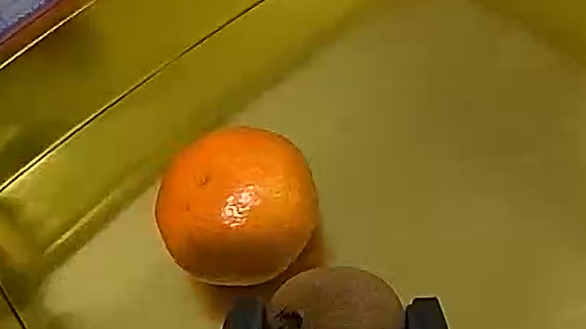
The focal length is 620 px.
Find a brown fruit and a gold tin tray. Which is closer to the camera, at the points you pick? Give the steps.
Brown fruit: at (333, 320), depth: about 10.6 cm
Gold tin tray: at (547, 88), depth: about 19.3 cm
Comparison: 10.6 < 19.3
Closer: brown fruit
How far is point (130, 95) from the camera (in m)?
0.204
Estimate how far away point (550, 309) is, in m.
0.151
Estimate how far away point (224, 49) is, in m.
0.213
